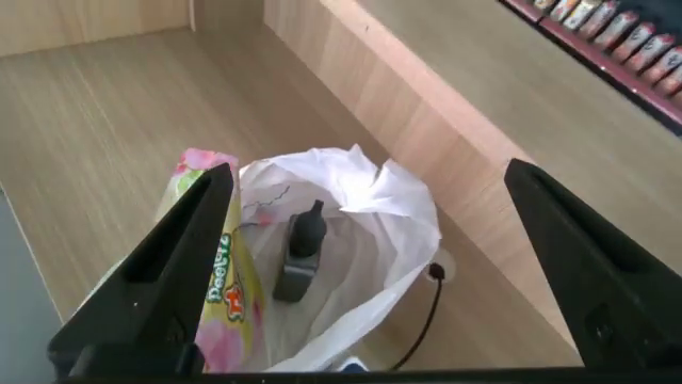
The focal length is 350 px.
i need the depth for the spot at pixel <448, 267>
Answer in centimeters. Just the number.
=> 50.1
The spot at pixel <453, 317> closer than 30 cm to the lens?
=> No
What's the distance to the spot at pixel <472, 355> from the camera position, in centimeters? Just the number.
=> 43.8
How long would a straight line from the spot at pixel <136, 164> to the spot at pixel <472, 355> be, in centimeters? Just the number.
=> 49.7
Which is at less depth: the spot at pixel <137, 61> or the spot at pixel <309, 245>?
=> spot at pixel <309, 245>
